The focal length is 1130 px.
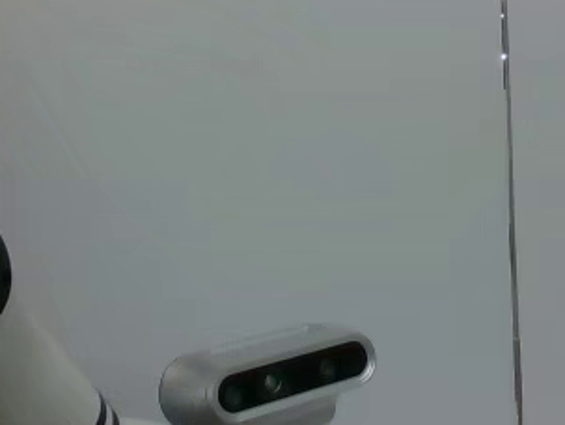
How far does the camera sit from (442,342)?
80.3 cm

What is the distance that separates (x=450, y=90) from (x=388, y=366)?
0.663 ft

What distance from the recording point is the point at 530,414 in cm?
80.1

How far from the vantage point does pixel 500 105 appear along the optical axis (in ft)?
2.620

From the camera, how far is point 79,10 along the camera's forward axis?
826 millimetres

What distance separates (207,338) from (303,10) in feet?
0.807

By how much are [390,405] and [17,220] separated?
0.299 m

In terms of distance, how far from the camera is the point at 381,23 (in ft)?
2.645

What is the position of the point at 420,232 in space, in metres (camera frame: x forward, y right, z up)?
(0.804, 0.099, -0.014)

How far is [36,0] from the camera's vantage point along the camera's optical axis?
2.719 ft

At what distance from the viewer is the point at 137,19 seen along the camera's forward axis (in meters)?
0.822

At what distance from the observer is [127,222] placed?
32.38 inches

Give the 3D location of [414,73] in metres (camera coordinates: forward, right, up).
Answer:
(0.804, 0.095, 0.100)

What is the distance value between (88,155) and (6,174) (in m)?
0.061

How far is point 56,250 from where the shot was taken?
0.827m

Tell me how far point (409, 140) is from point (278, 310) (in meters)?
0.153

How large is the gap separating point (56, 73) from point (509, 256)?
35.2cm

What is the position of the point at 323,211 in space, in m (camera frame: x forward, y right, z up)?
(0.809, 0.029, 0.001)
